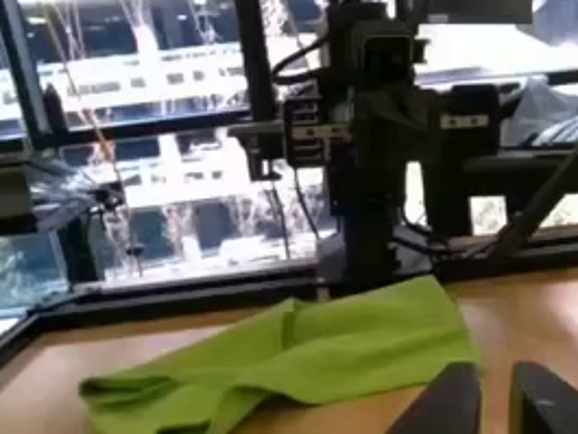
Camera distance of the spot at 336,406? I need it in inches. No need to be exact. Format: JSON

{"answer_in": 20}

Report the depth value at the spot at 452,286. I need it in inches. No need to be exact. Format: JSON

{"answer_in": 29}

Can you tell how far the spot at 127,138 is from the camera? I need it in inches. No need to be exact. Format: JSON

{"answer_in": 118}

